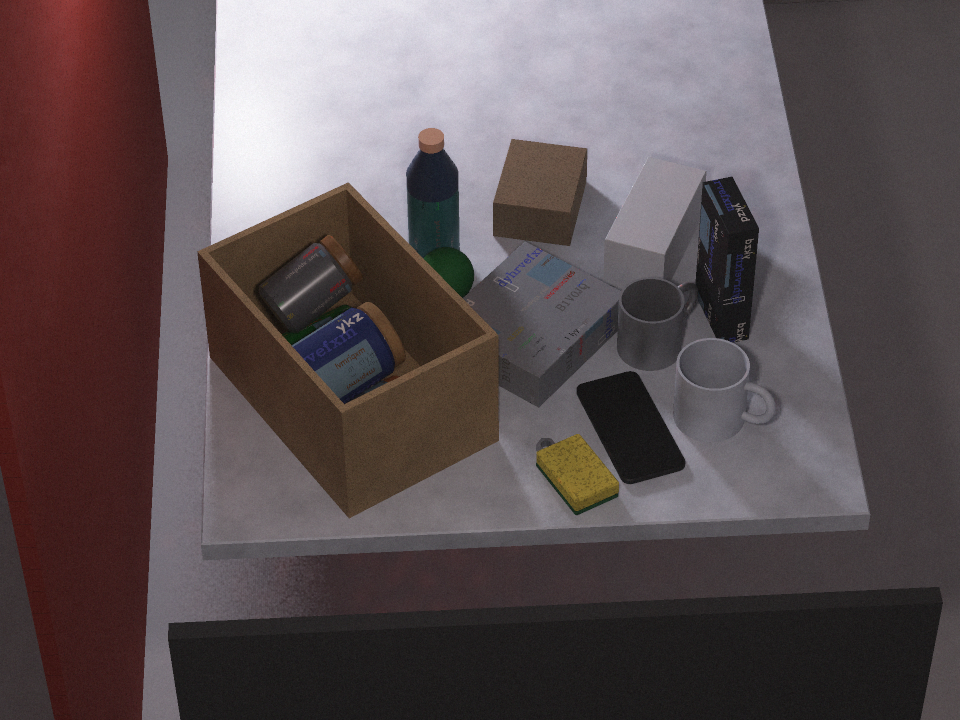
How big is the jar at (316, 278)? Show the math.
Physical size ≈ 10.5 cm
Opposite edges: (273, 313), (347, 255)
Apparent size = √((347 - 273)² + (313 - 255)²) = 94 px
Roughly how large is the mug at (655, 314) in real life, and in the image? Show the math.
Physical size ≈ 10.6 cm
Opposite edges: (648, 370), (660, 278)
Apparent size = √((660 - 648)² + (370 - 278)²) = 93 px
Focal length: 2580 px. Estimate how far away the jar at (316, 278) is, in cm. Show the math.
Distance = focal length × physical size / apparent size = 2580 × 10.5 / 94 = 288.2 cm
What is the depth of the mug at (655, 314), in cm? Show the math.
Distance = focal length × physical size / apparent size = 2580 × 10.6 / 93 = 294.1 cm
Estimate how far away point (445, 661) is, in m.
2.53
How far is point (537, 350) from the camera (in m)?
2.93
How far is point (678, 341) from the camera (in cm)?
296.7
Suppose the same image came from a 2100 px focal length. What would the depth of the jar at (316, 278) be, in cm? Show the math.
Distance = focal length × physical size / apparent size = 2100 × 10.5 / 94 = 234.6 cm
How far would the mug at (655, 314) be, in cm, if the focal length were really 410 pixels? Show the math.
Distance = focal length × physical size / apparent size = 410 × 10.6 / 93 = 46.7 cm
